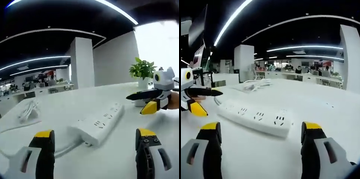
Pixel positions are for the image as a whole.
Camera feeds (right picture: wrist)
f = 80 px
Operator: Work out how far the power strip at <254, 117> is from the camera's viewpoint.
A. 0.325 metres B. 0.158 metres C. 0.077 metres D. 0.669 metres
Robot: B
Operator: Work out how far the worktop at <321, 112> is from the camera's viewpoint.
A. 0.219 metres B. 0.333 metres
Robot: A
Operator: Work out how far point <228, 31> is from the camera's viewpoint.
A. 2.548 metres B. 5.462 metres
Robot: A
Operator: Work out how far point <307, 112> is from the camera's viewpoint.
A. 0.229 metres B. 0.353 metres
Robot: A
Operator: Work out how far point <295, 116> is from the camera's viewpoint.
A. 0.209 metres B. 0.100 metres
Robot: A
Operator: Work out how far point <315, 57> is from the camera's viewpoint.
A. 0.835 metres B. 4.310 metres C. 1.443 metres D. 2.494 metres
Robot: B
